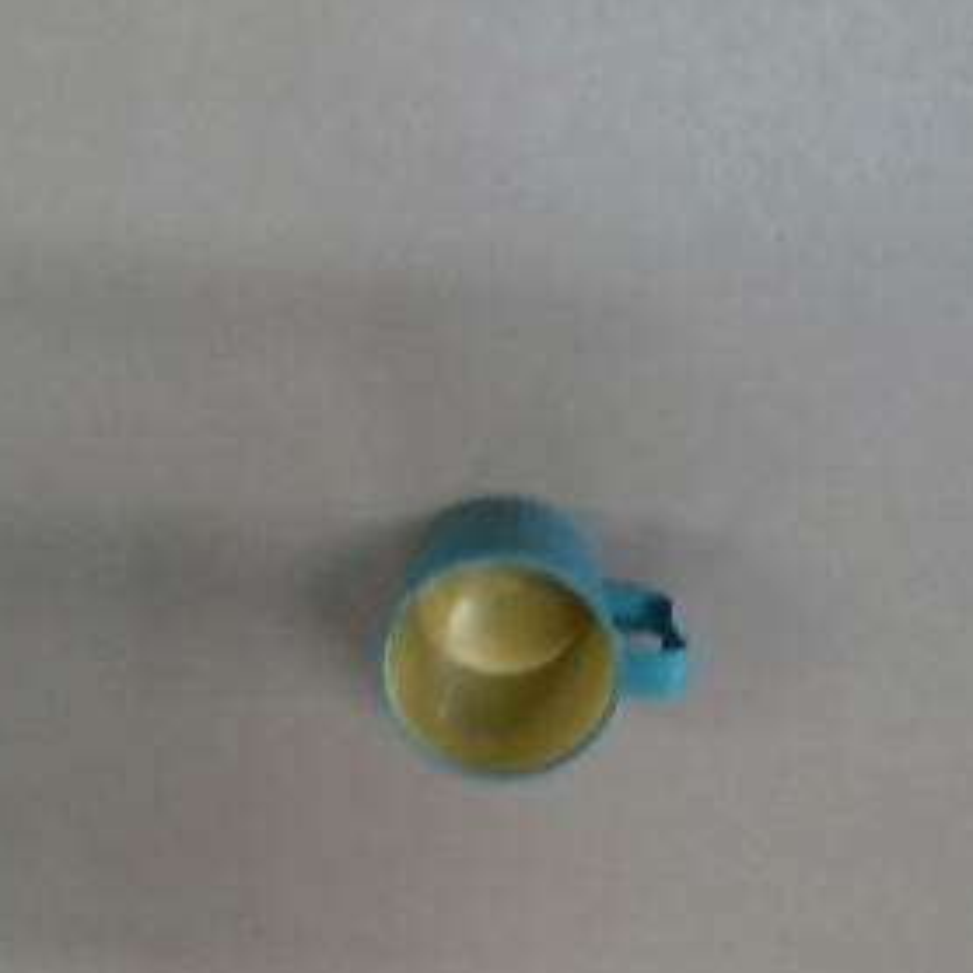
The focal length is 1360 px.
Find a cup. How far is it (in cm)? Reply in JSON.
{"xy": [512, 656], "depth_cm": 54.3}
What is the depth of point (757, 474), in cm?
52.9
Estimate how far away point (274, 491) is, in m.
0.535
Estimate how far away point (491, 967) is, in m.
0.601
